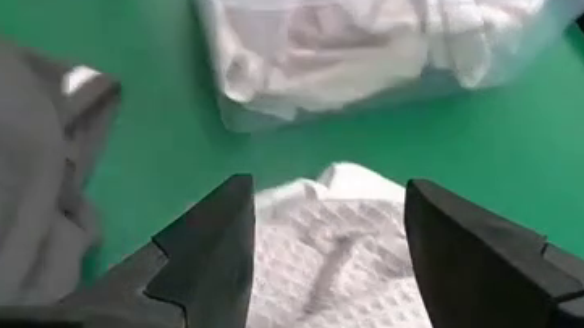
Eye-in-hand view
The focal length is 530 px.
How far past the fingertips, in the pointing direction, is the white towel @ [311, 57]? 17.8 centimeters
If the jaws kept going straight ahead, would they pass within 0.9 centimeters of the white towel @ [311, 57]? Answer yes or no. no
